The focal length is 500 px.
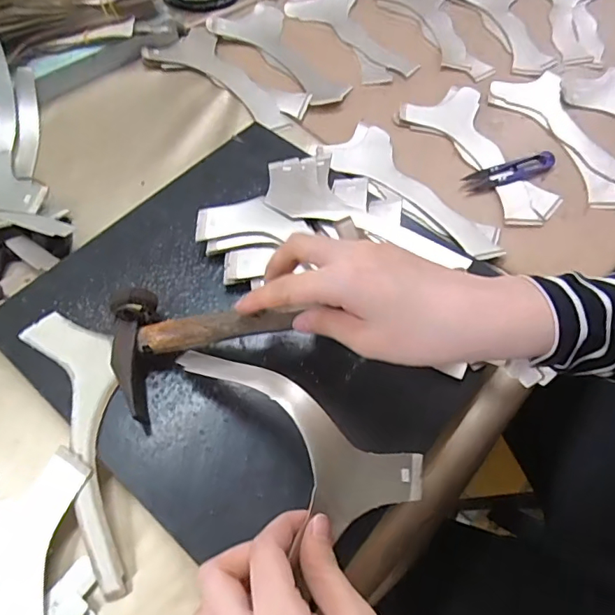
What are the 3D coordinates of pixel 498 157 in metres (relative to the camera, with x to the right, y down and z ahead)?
(0.188, -0.148, 0.491)

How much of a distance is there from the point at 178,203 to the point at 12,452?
224mm

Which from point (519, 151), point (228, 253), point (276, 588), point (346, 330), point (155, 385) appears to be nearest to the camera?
point (276, 588)

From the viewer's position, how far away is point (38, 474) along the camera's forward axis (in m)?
0.325

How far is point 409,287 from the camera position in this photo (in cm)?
26.3

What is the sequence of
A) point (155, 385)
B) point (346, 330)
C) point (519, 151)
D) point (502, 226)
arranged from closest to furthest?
point (346, 330) → point (155, 385) → point (502, 226) → point (519, 151)

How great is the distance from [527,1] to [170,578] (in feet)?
2.478

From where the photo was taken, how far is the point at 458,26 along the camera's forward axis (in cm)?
60.6

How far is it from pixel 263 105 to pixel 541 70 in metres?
0.321

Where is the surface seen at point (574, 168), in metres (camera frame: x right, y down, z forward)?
(0.260, -0.136, 0.486)

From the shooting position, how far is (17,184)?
0.434 m

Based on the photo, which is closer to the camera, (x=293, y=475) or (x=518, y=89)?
(x=293, y=475)

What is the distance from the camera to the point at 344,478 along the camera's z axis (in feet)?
0.936

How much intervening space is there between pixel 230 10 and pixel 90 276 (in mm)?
417

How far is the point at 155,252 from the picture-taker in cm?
39.7

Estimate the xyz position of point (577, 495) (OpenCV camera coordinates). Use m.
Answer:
(0.291, 0.203, 0.536)

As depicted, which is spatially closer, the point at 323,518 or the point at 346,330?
the point at 323,518

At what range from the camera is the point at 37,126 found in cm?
48.3

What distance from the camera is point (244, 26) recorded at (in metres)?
0.589

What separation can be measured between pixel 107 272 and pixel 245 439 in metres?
0.170

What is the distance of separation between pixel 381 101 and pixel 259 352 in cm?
33.5

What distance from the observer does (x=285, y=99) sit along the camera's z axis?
1.718 feet

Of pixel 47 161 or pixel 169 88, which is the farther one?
pixel 169 88
